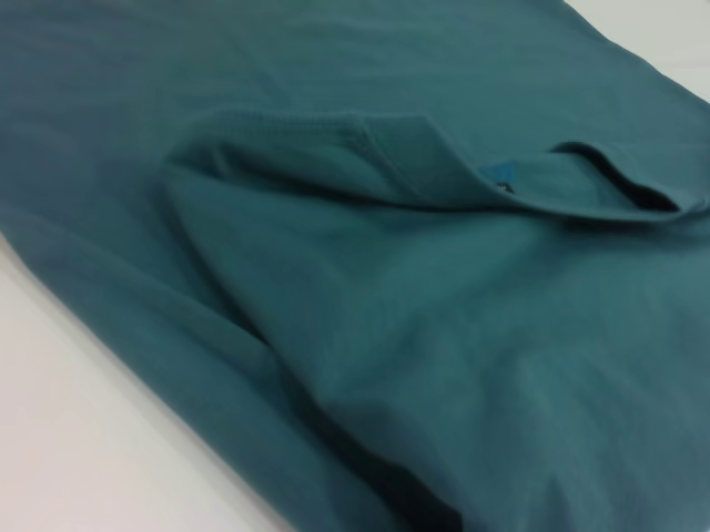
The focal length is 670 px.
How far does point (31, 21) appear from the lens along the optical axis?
0.38 m

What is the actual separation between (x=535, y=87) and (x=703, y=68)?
23.9 cm

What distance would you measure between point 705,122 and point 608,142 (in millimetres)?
117

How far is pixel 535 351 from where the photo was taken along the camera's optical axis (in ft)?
0.90

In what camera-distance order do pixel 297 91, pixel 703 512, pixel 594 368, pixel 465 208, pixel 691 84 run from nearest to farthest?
1. pixel 703 512
2. pixel 594 368
3. pixel 465 208
4. pixel 297 91
5. pixel 691 84

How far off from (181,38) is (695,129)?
0.36m

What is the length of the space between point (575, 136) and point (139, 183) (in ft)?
0.93

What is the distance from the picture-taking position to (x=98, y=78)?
13.86 inches

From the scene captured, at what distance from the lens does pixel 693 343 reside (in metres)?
0.31

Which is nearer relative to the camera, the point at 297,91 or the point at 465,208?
the point at 465,208

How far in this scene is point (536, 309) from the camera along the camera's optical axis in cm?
29.6

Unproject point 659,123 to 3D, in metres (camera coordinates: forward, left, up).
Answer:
(0.490, -0.224, 0.106)

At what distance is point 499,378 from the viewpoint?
0.26m

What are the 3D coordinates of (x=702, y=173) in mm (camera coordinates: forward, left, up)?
(446, -232, 64)

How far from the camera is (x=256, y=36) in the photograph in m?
0.43

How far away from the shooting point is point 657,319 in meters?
0.31

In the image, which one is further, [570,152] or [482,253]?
[570,152]

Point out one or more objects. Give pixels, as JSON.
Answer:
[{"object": "shirt", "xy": [445, 333]}]
